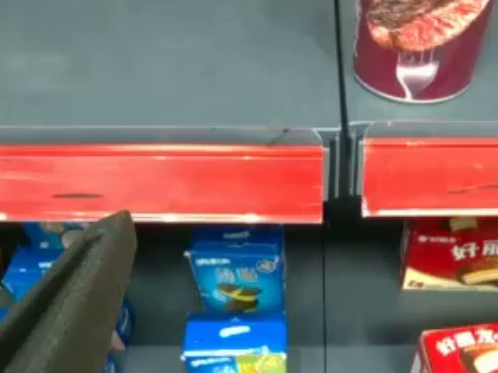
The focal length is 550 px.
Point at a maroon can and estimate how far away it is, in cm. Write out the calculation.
Position in the image: (428, 17)
Edge pixels: (357, 24), (487, 24)
Span in the image = 487 − 357 = 130 px
Physical span ≈ 5.9 cm
Distance = focal length × physical span ÷ span in the image = 550 × 5.9 ÷ 130 = 25.0 cm
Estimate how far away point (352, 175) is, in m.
0.273
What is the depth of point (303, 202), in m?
0.273
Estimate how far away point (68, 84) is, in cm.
29.1
